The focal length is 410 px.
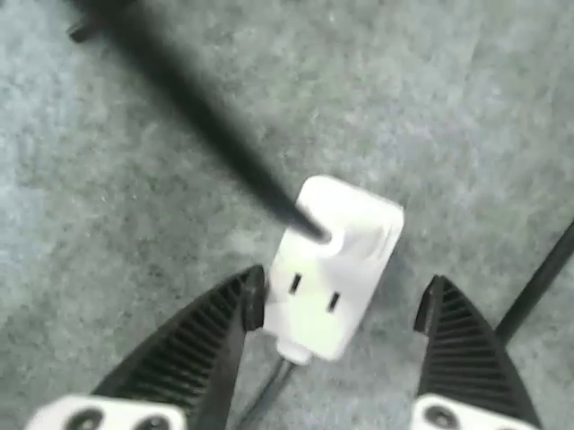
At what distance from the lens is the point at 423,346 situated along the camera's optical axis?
0.475ft

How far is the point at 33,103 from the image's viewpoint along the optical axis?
14.3 cm

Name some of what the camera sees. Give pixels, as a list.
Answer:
- black cable [207, 124]

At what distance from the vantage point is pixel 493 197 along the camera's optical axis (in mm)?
141

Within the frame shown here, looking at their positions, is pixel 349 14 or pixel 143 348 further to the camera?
pixel 349 14

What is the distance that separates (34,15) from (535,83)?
0.174m

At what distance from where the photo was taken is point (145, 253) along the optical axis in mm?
143

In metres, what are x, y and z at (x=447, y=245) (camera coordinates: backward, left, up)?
(-0.143, -0.058, -0.012)

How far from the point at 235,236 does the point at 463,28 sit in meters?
0.105

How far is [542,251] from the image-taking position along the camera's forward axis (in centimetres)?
13.8

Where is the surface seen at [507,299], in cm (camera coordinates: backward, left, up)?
(-14.1, -7.7, -3.1)

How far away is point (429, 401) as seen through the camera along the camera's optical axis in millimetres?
78

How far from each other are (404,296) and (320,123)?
68 mm

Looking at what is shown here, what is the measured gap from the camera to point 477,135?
14.1 cm

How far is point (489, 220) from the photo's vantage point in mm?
141

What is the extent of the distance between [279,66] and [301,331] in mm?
89
